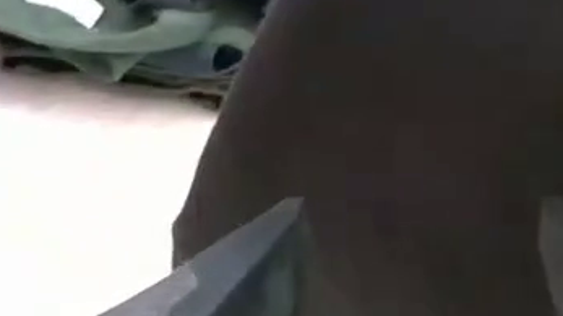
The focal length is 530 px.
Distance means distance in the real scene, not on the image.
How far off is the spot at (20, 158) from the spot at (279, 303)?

33.6 centimeters

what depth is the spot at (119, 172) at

38.9 centimeters

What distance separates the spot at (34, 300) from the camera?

30.1 centimeters

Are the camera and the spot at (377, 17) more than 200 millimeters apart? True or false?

false

